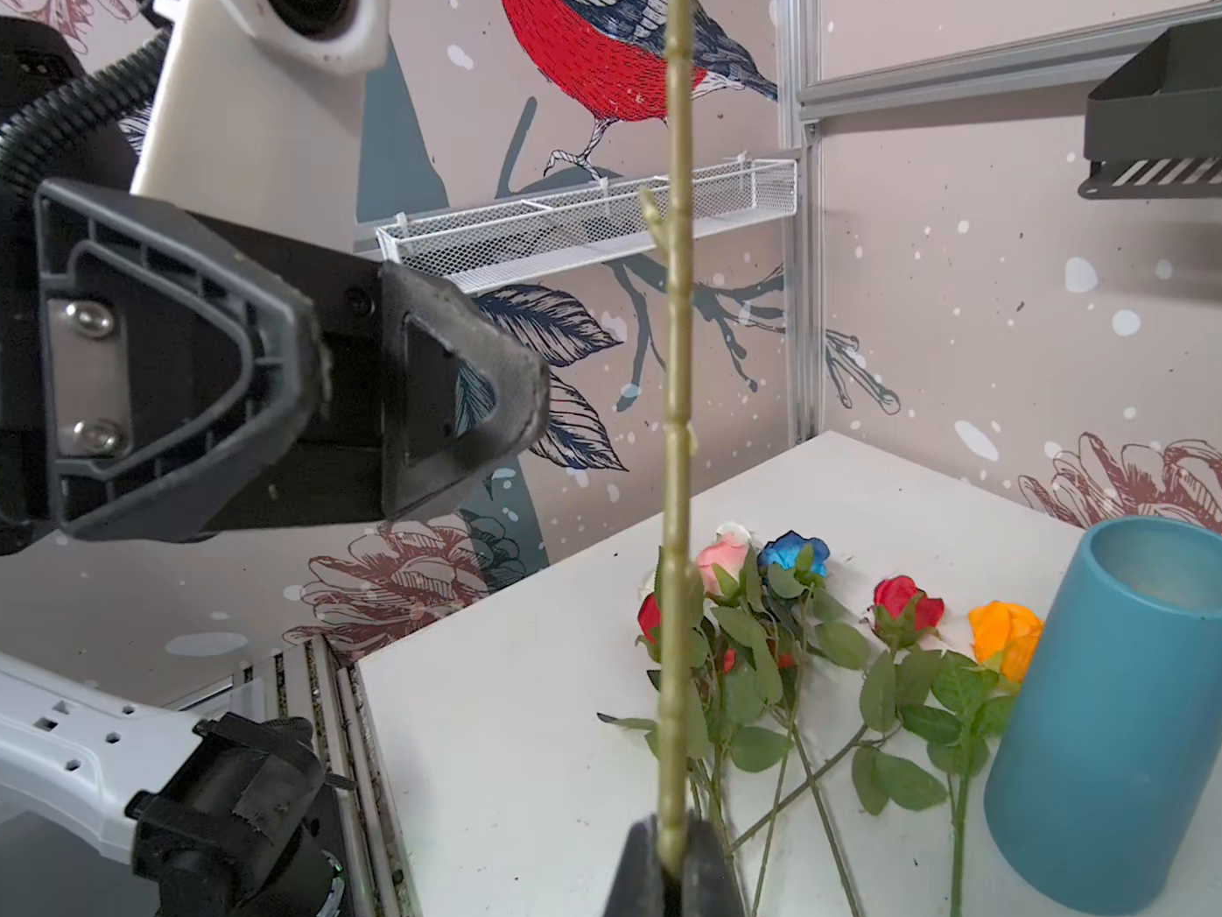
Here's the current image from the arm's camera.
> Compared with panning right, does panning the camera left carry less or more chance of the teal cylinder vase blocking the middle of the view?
less
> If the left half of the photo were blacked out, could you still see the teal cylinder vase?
yes
